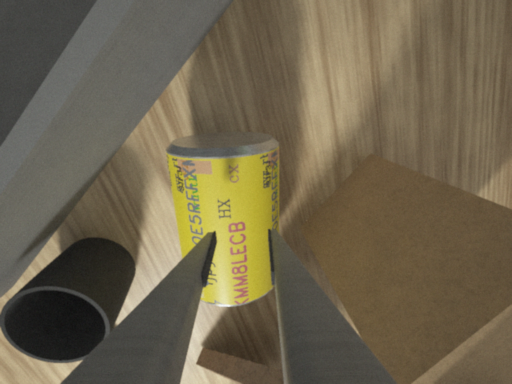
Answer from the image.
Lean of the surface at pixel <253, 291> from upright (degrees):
69
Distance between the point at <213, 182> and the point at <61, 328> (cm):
18.1
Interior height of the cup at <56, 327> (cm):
6.1
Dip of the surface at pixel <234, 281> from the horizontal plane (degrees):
1
